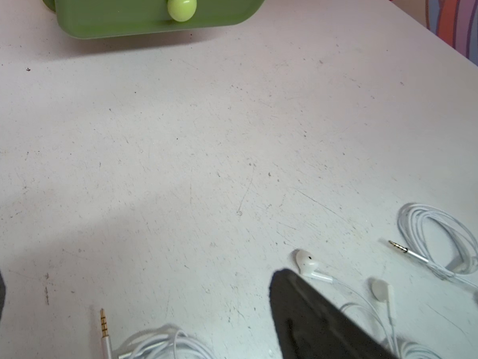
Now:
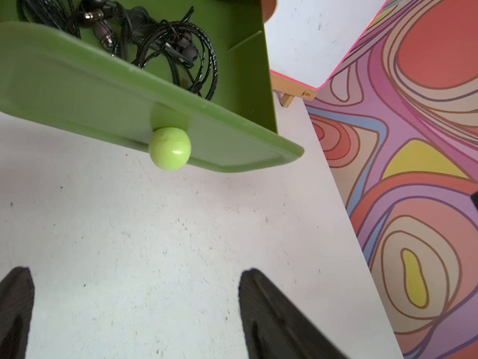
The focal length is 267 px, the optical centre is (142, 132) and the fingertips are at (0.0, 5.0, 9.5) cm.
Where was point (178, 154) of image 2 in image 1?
[186, 3]
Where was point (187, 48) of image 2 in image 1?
out of view
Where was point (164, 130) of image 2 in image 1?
out of view
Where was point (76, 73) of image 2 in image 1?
out of view
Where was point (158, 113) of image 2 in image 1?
out of view
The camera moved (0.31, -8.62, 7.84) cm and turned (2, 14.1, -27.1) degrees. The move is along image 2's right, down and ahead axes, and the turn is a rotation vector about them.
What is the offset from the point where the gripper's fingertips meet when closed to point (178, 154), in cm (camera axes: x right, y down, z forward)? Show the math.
Match in image 1: (186, 3)
Lens distortion: small, but non-square pixels can throw off triangulation
Depth: about 14.2 cm
Right of the camera = (x - centre x) * depth / focal length = (178 - 142) * 14.2 / 267 = 1.9 cm
Down from the camera = (y - centre y) * depth / focal length = (154 - 132) * 14.2 / 267 = 1.2 cm
From the fingertips = (right, down, depth) - fingertips = (1.9, 1.2, 14.2) - (0.0, 5.0, 9.5) = (1.9, -3.8, 4.7) cm
Between the fingers? no
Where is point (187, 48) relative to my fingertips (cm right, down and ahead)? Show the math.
Match in image 1: out of view, so can't triangulate
Depth: about 20.0 cm
Right of the camera: about 3.4 cm
Down from the camera: about -5.9 cm
From the fingertips = (right, down, depth) - fingertips = (3.4, -5.9, 20.0) - (0.0, 5.0, 9.5) = (3.4, -10.9, 10.5) cm
Between the fingers? no
